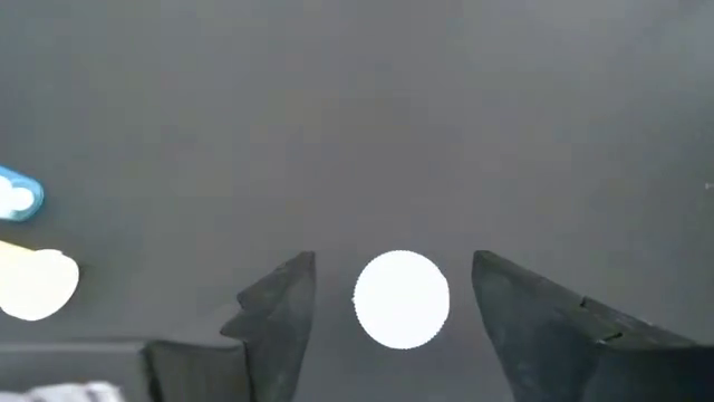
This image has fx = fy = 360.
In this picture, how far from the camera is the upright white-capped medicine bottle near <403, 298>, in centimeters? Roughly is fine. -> About 9 cm.
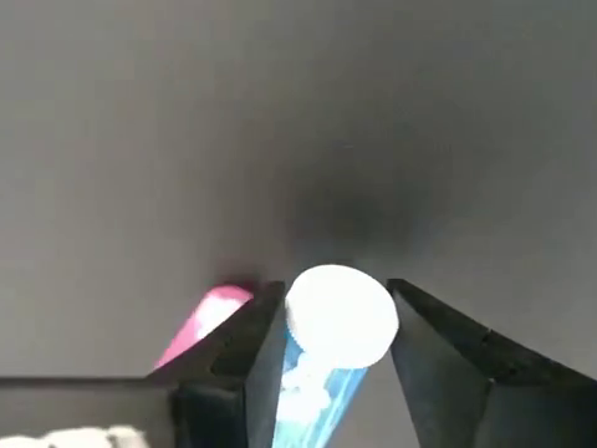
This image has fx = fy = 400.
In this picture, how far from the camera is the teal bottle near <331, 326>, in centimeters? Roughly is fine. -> About 9 cm.
